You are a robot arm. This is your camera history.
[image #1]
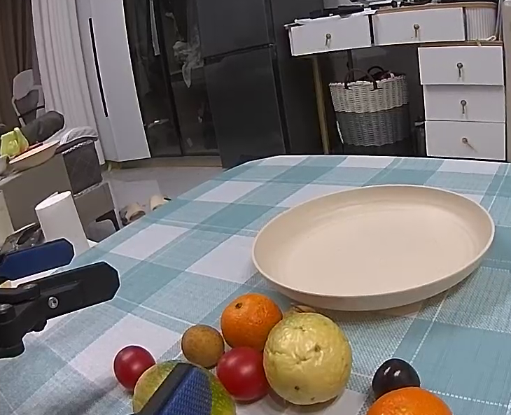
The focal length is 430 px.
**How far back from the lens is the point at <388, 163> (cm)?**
Its depth is about 61.5 centimeters.

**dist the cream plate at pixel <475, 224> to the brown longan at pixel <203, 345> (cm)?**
About 25.2 centimeters, straight-line.

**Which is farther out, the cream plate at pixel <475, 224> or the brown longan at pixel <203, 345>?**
The cream plate is further.

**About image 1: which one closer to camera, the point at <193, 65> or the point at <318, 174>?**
The point at <318, 174> is nearer.

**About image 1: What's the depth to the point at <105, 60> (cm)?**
Looks like 334.7 centimeters.

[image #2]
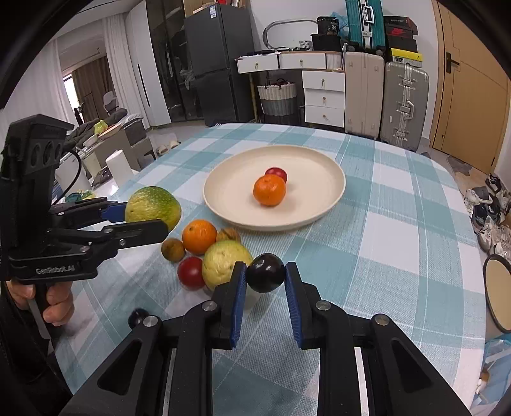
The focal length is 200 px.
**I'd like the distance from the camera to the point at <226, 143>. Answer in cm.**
About 47.4 centimeters from the camera.

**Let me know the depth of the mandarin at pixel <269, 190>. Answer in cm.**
24.7 centimeters from the camera.

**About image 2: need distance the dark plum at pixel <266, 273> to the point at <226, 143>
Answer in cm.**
Around 43.9 centimeters, point to point.

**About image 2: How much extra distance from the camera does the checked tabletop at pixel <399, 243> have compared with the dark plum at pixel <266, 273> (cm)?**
8.5 centimeters, approximately.

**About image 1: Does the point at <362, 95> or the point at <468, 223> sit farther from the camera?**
Looks like the point at <362, 95>.

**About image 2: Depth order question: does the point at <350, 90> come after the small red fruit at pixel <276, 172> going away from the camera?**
Yes

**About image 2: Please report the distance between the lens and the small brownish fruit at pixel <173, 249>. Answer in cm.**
Roughly 20.6 centimeters.

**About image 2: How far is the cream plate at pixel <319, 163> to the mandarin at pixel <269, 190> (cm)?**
Looks like 12.7 centimeters.

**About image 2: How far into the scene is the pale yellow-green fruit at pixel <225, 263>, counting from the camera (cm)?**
It's roughly 15.9 centimeters from the lens.

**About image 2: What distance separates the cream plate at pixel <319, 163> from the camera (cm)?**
That's 31.7 centimeters.

